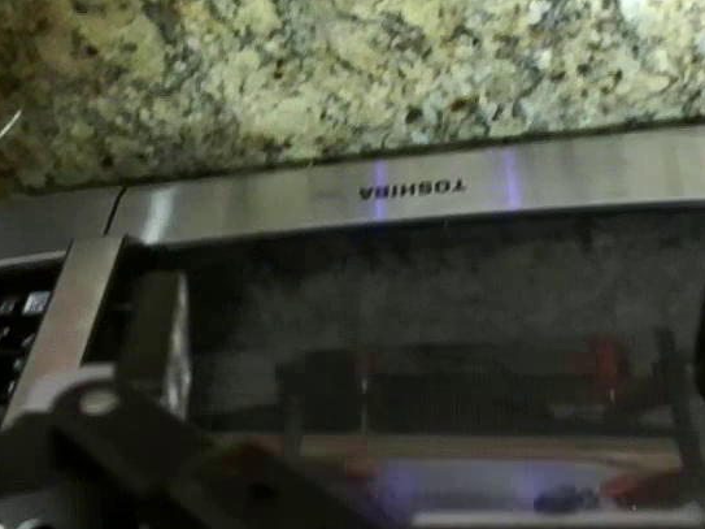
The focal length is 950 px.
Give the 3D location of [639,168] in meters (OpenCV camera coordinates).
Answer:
(0.122, -0.042, 0.418)

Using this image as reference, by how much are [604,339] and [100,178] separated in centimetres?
28.8

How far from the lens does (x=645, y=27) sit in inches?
16.78

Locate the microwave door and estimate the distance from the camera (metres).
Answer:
[549, 308], 0.390 metres

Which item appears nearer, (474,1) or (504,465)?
(504,465)

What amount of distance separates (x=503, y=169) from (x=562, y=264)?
0.057m

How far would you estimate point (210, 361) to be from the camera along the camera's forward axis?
402 millimetres

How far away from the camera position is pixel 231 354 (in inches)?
15.85

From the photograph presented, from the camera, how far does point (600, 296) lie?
389 millimetres

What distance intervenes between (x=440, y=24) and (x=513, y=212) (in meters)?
0.092

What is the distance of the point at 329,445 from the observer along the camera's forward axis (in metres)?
0.370

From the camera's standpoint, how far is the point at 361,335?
15.68 inches

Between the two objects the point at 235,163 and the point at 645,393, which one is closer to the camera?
the point at 645,393

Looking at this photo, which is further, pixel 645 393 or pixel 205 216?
pixel 205 216

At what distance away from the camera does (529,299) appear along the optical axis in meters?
0.394

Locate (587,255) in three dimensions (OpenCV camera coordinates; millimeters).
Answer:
(95, -4, 400)

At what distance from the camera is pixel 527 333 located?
1.262ft

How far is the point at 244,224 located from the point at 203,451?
1.150ft
